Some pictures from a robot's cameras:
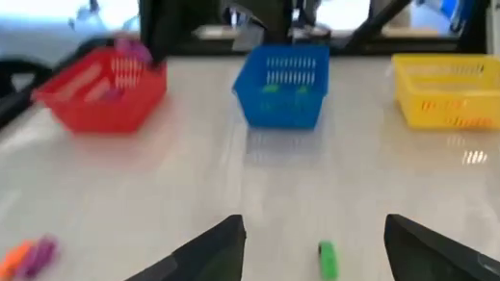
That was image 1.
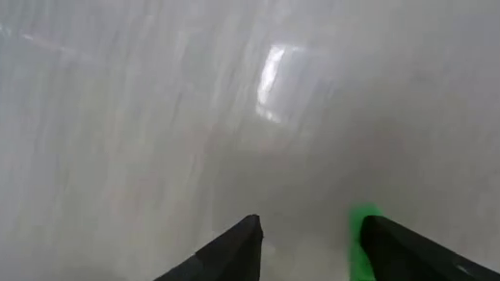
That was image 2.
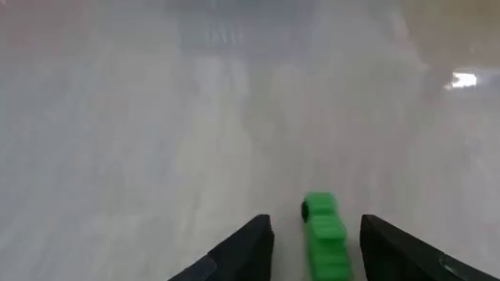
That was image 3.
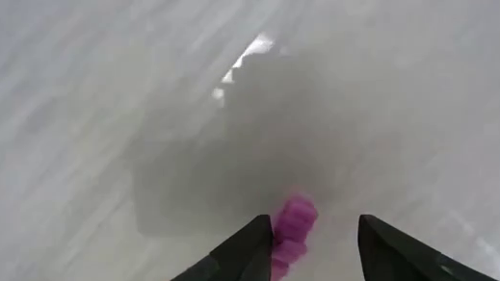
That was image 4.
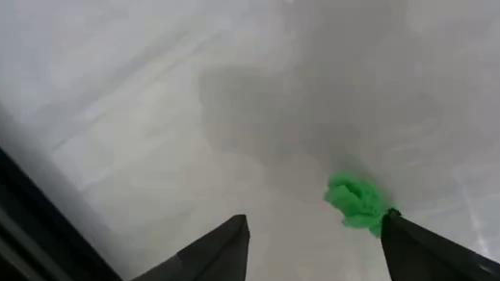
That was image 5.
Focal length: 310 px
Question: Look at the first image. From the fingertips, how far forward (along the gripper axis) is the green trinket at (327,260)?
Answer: about 11.9 centimeters

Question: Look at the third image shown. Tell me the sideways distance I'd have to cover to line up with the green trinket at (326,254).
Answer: 0.3 centimeters to the right

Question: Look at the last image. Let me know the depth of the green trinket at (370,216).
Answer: about 12.1 centimeters

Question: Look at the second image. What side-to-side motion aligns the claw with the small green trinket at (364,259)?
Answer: 1.6 centimeters to the right

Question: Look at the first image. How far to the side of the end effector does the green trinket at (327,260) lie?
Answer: 2.3 centimeters to the right

